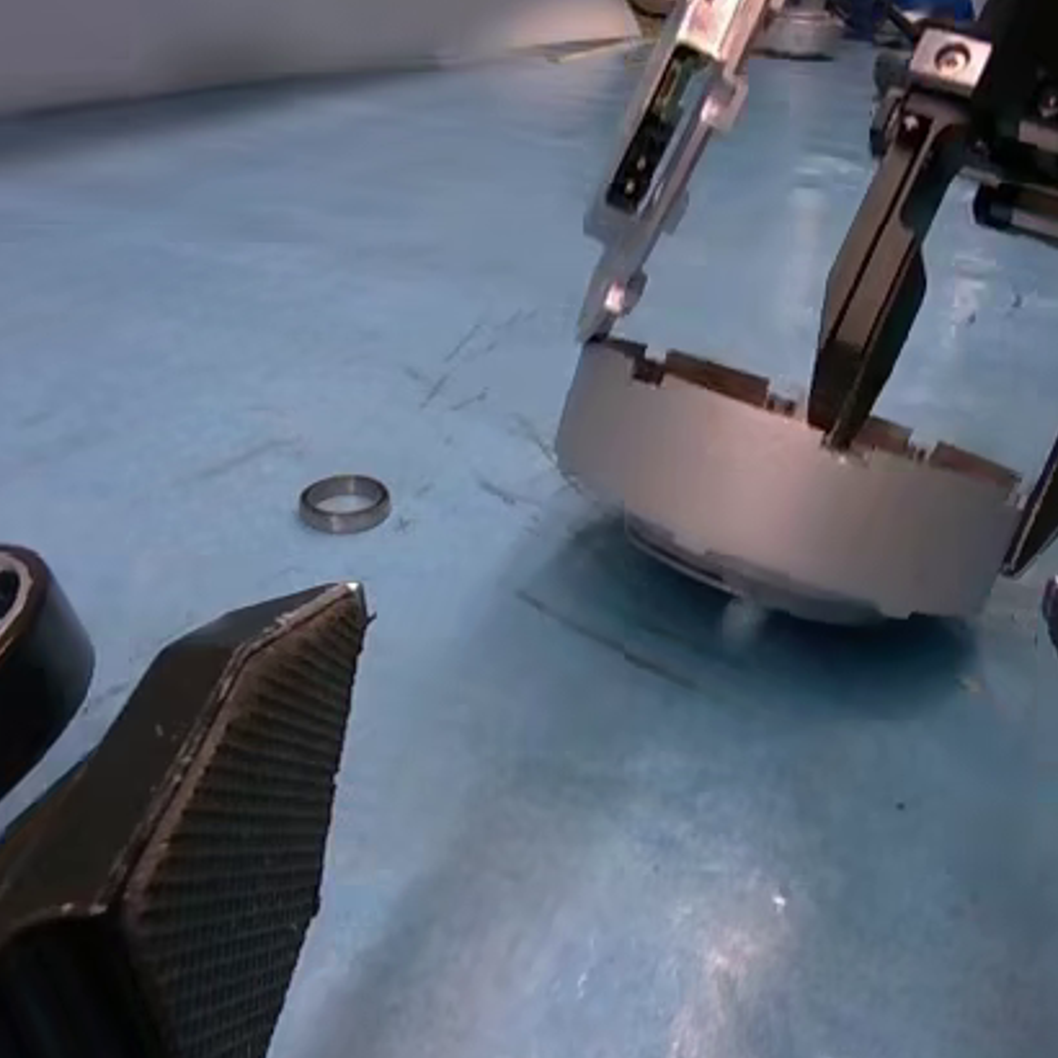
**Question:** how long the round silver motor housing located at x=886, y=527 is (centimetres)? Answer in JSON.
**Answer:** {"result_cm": 8.8}

